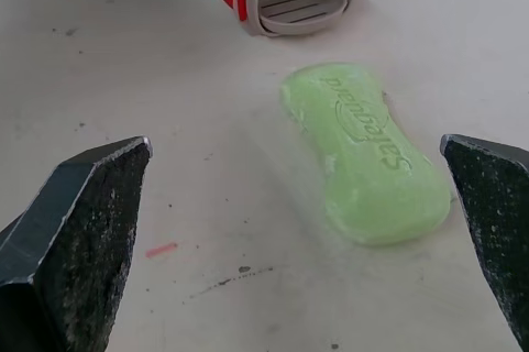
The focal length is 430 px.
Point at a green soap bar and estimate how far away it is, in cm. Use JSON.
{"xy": [388, 196], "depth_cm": 15.1}
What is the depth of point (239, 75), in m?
0.22
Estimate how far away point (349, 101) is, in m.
0.18
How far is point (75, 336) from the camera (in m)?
0.06
